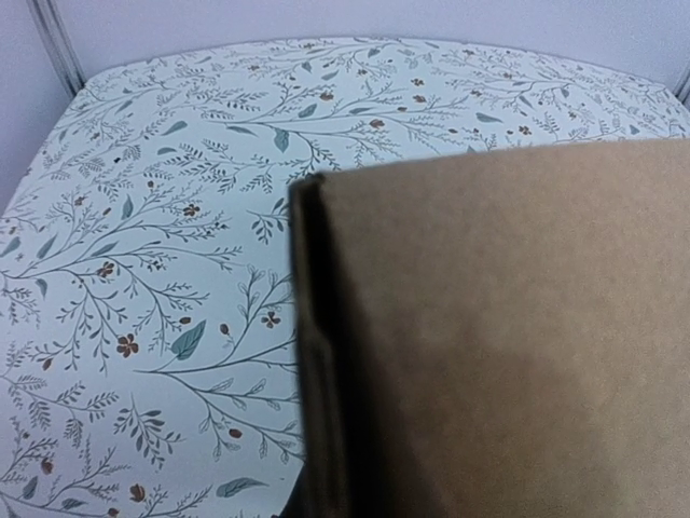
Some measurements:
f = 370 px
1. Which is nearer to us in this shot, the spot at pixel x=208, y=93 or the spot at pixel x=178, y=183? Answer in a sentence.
The spot at pixel x=178, y=183 is closer.
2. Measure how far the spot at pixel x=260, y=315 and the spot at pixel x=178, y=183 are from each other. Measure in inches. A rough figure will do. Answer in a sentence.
They're about 6 inches apart.
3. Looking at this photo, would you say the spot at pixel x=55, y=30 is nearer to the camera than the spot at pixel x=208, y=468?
no
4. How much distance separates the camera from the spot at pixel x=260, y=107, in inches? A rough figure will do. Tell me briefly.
About 15 inches.
